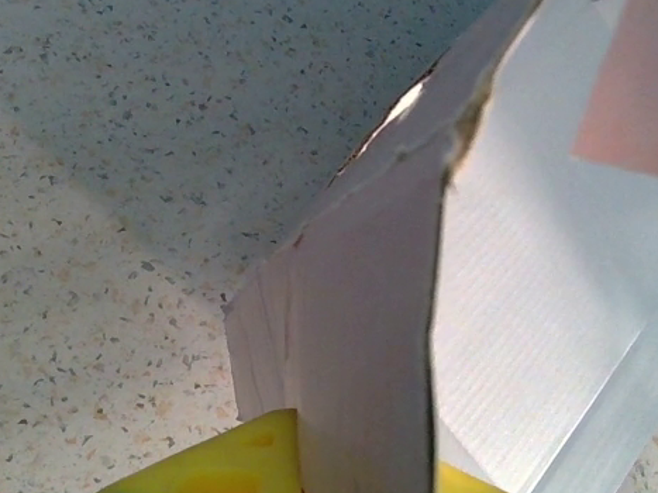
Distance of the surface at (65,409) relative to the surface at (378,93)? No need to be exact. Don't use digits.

Seven inches.

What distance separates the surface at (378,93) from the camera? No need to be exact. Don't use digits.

Ten inches.

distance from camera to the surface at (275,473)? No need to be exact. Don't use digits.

Three inches.

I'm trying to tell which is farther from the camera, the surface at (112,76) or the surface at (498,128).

The surface at (498,128).

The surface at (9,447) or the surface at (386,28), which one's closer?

The surface at (9,447).

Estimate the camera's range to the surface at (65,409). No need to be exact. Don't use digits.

Seven inches.

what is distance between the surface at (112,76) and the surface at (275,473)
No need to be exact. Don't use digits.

Seven inches.

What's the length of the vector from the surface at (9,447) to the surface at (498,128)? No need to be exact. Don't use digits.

Nine inches.

